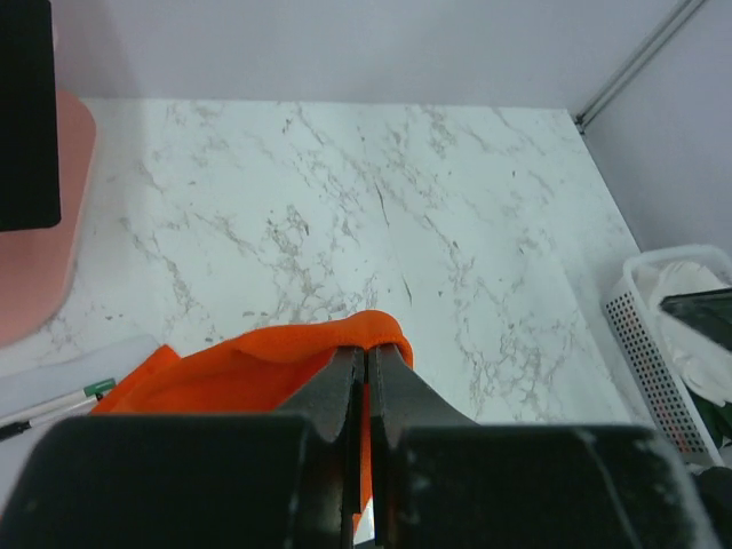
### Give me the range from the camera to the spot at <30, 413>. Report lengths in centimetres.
49 centimetres

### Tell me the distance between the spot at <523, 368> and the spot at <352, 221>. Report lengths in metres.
0.36 metres

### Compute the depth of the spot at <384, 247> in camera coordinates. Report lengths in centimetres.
72 centimetres

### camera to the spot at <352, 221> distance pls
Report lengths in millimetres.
728 millimetres

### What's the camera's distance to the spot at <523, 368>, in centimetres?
70 centimetres

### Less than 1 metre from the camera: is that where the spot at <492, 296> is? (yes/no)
yes

